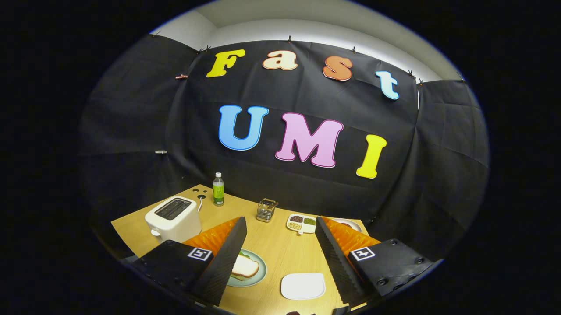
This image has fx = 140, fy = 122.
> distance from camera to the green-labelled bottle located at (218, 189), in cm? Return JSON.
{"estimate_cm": 69.3}
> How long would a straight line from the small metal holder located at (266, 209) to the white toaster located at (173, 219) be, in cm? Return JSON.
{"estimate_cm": 42.7}
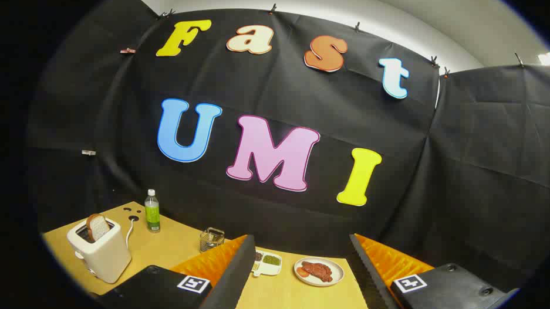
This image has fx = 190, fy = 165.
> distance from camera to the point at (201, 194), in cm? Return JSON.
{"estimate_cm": 80.8}
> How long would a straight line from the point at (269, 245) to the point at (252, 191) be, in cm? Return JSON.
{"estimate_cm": 30.4}
